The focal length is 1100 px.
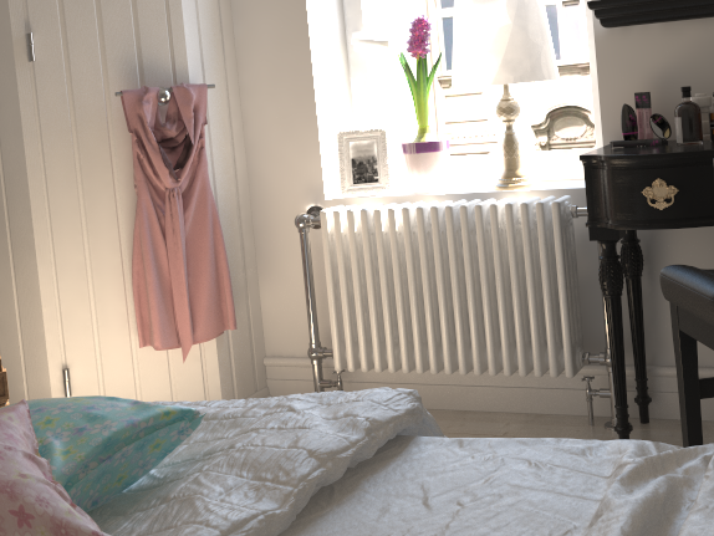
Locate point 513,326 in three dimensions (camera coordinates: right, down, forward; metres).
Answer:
(0.47, 0.17, 3.33)

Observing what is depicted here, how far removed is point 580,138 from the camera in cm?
349

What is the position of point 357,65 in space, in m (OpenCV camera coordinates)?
(0.00, -0.71, 3.77)

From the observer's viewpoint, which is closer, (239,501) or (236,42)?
(239,501)

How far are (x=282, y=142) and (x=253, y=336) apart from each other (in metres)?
0.67

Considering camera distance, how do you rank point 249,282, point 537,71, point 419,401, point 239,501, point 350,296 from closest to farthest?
point 239,501 → point 419,401 → point 537,71 → point 350,296 → point 249,282

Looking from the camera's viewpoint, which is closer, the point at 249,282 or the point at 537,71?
the point at 537,71

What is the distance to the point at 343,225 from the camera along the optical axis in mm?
3481

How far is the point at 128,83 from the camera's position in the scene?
134 inches

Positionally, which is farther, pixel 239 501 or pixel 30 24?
pixel 30 24

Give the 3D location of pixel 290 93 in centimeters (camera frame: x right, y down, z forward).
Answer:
(-22, -58, 364)

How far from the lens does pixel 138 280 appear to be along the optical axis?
345 cm

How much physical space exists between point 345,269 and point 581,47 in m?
1.03

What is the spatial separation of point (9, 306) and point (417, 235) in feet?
4.20

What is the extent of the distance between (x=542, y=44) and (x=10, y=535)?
2.39m

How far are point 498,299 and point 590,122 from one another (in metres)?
0.67

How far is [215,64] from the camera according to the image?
3.60 meters

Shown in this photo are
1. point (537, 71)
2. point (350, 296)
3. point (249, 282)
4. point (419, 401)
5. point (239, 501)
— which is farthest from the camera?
point (249, 282)

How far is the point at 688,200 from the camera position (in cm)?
272

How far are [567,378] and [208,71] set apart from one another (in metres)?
1.50

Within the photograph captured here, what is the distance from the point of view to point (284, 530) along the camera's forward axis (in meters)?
1.50

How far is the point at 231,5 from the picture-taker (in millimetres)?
3673

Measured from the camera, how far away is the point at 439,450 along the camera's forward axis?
69.2 inches
